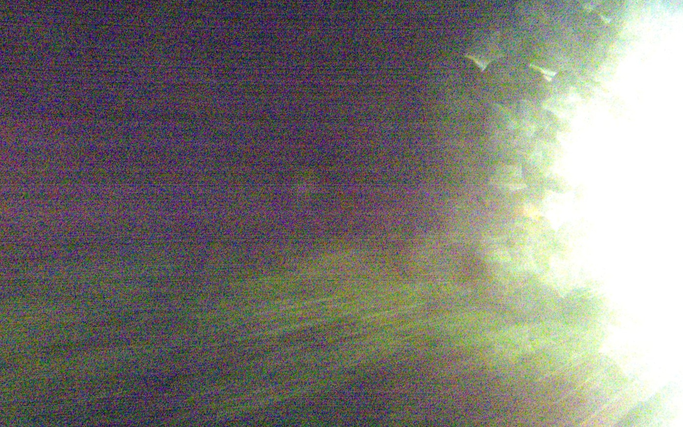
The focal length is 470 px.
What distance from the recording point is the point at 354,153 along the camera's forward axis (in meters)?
6.77

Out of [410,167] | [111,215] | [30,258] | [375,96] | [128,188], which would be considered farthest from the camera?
[375,96]

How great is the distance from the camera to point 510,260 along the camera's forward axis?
6.93 meters

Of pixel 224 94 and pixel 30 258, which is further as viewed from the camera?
pixel 224 94

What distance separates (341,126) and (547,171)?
5247 mm

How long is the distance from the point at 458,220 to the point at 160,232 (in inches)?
170

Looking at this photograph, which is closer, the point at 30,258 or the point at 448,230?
the point at 30,258

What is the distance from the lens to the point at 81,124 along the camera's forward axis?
423 centimetres

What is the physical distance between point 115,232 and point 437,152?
5.42 metres

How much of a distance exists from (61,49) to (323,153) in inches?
130

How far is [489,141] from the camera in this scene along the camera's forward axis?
30.4 ft

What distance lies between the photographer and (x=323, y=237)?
509cm

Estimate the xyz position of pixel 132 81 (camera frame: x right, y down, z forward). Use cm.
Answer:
(-238, -144, 523)

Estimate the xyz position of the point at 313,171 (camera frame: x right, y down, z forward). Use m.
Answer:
(-0.34, -0.50, 5.71)

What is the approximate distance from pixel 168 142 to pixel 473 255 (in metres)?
4.24

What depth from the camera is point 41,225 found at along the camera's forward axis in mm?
3403

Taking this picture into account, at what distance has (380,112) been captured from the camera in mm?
7915

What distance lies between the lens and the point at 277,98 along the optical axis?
22.8 feet

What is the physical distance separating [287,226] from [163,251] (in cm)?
136

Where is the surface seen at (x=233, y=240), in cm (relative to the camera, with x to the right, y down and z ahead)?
(-101, 24, 438)

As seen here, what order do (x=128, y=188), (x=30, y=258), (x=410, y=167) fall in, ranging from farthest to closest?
(x=410, y=167), (x=128, y=188), (x=30, y=258)

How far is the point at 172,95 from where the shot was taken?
5410 millimetres

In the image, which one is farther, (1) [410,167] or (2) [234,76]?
(1) [410,167]
